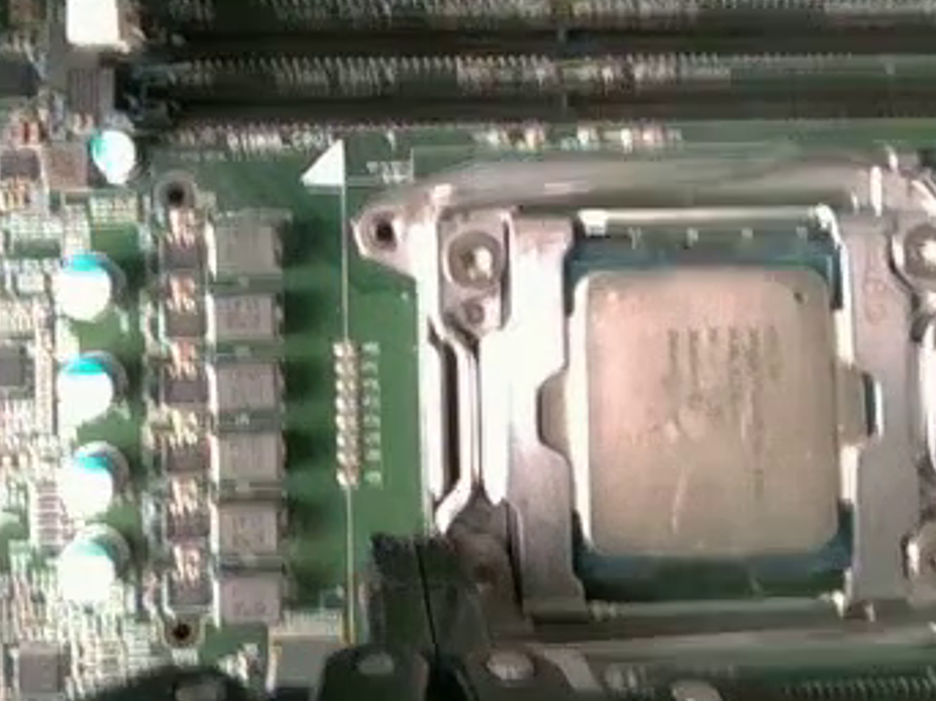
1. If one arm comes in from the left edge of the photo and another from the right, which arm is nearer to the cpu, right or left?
right
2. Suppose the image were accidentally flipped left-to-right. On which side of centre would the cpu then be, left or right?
left
